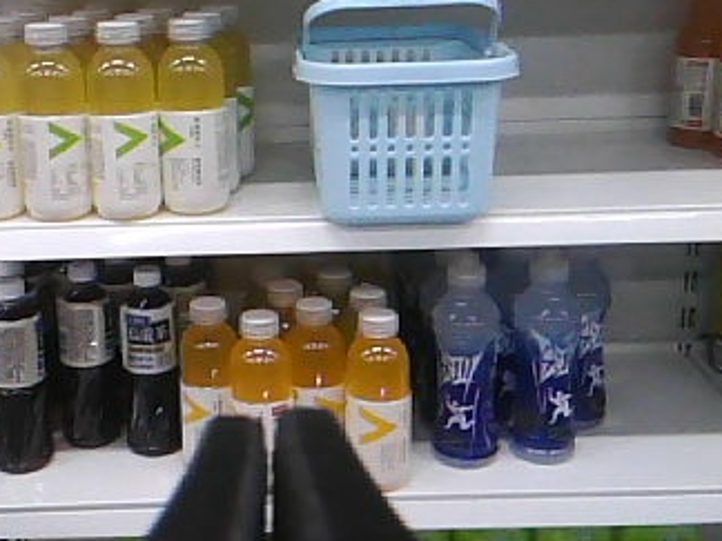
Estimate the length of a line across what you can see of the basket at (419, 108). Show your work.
Physical size ≈ 16.6 cm
Edges: (311, 111), (501, 106)
Size in pixels = √((501 - 311)² + (111 - 106)²) = 190 px
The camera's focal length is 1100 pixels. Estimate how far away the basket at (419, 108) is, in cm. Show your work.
Depth = focal length · physical size / size in pixels = 1100 · 16.6 / 190 = 96.1 cm
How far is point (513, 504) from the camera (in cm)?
110.6
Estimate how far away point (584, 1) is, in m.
1.32
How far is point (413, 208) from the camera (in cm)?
99.3
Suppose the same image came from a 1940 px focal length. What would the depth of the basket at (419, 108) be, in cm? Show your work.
Depth = focal length · physical size / size in pixels = 1940 · 16.6 / 190 = 169.5 cm
